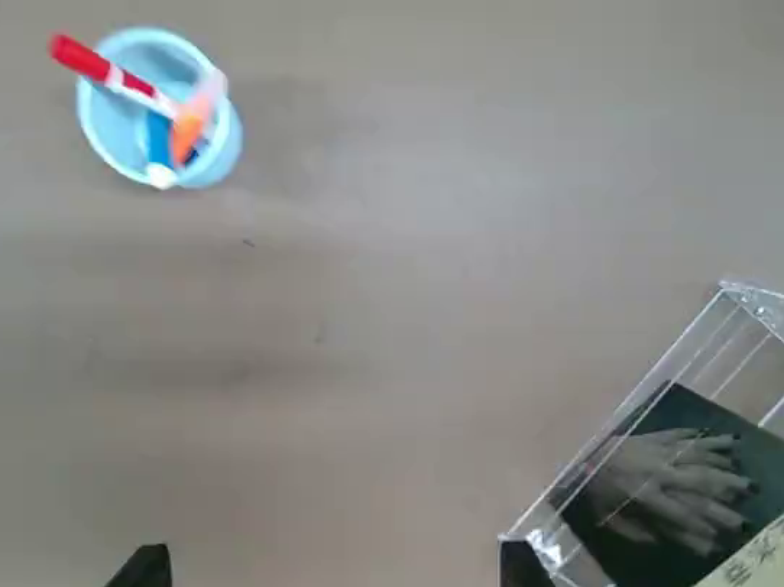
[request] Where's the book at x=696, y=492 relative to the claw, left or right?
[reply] right
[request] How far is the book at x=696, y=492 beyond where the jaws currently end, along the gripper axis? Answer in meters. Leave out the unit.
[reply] 0.263
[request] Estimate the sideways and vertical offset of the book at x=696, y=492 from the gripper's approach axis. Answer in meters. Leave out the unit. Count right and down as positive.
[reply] (0.256, 0.086)
